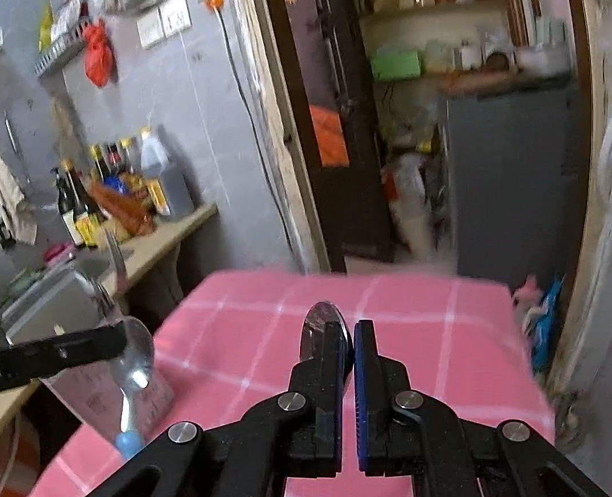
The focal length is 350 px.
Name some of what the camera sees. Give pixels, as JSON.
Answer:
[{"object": "blue handle", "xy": [130, 444]}, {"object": "fork", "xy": [115, 258]}]

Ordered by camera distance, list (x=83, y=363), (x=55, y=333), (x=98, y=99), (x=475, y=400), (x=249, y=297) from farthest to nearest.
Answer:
1. (x=98, y=99)
2. (x=249, y=297)
3. (x=55, y=333)
4. (x=475, y=400)
5. (x=83, y=363)

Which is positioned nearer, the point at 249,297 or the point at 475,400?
the point at 475,400

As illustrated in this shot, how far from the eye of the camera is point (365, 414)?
7.9cm

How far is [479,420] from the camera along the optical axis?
0.24 metres

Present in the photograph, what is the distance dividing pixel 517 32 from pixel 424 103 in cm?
66.7

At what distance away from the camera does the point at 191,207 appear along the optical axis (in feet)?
2.88

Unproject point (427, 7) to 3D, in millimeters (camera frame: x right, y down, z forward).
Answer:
(597, -1260, 1424)

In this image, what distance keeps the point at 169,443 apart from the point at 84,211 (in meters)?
0.99

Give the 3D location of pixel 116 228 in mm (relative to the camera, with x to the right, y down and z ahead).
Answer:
(-502, -50, 830)

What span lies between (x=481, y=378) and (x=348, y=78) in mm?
1379

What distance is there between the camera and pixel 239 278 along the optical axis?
0.55 metres

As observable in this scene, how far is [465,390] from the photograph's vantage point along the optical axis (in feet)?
0.88

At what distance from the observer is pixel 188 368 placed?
0.41 metres

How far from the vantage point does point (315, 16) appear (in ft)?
4.13

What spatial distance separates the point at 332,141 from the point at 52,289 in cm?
139.4

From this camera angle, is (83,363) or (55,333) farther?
(55,333)

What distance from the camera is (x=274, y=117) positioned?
0.74 meters
